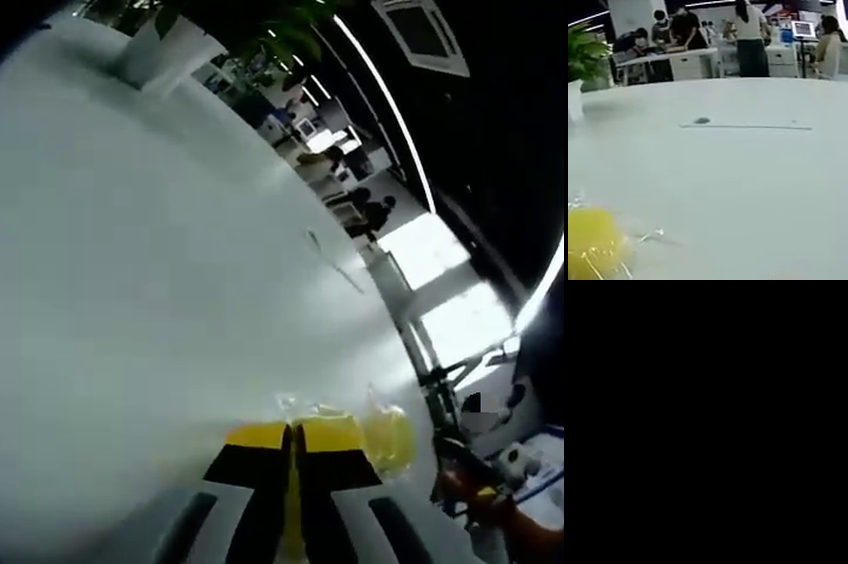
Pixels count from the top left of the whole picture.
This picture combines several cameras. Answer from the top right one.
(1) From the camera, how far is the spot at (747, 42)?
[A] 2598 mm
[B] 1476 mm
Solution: [A] 2598 mm
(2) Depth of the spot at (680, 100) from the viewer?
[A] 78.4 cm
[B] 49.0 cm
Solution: [A] 78.4 cm
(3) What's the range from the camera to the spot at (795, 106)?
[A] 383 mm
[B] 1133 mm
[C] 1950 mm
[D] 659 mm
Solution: [D] 659 mm
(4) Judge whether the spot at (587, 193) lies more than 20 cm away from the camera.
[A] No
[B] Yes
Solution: [B] Yes
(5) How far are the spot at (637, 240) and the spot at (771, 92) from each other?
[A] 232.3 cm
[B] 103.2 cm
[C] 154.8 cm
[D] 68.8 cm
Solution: [D] 68.8 cm
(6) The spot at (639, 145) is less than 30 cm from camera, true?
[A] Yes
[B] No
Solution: [B] No
